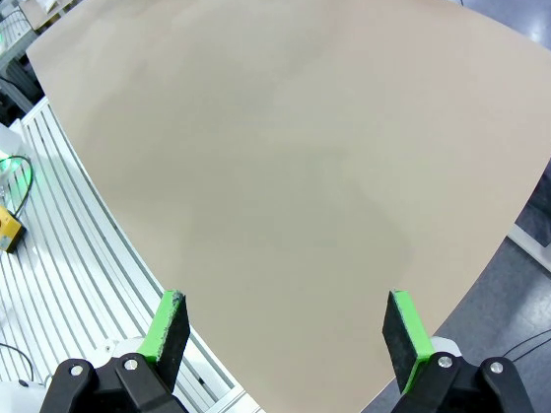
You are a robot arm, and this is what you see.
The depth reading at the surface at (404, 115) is 15.1 in.
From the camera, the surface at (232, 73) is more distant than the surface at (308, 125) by 3.0 in.
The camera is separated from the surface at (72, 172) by 27.6 in.
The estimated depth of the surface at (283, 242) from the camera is 13.7 in.
